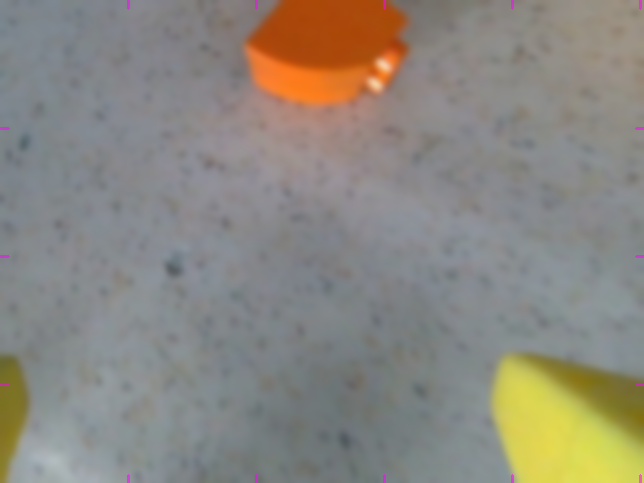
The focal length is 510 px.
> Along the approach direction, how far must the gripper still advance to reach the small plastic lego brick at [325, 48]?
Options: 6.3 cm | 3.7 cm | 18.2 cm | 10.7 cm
6.3 cm
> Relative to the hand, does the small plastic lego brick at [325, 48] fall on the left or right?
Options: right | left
right
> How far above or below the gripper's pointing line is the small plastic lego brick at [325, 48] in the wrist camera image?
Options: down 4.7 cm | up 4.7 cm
up 4.7 cm
